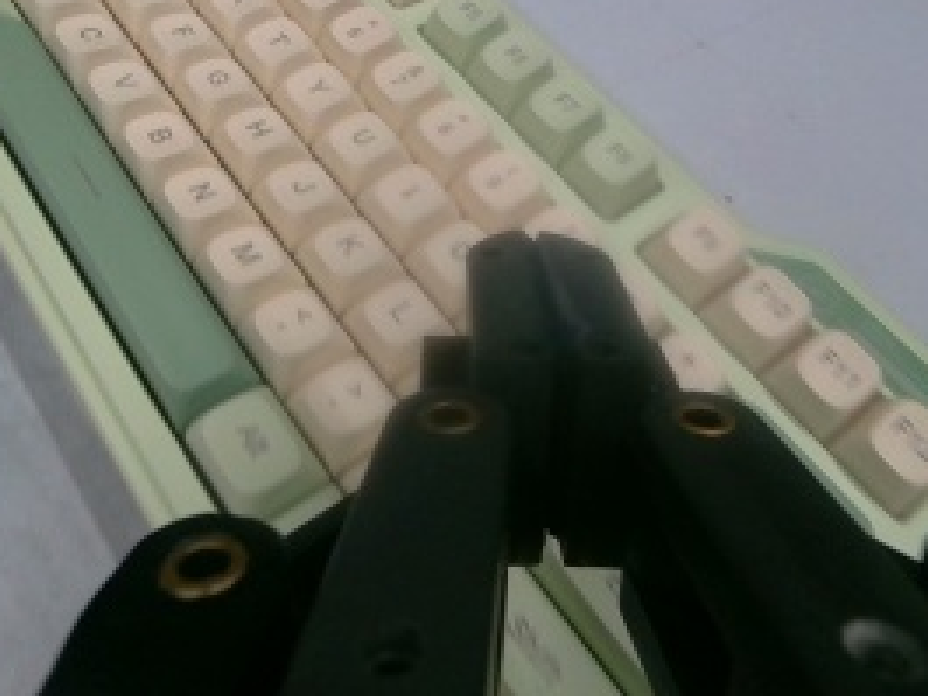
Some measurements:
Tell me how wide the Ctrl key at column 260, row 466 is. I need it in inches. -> About 0.6 in
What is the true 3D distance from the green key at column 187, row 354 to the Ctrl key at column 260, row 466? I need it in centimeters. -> About 2.7 cm
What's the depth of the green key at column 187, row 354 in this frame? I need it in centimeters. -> About 14.3 cm
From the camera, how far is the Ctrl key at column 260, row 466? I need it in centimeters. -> About 13.3 cm
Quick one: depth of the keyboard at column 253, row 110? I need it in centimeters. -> About 17.6 cm
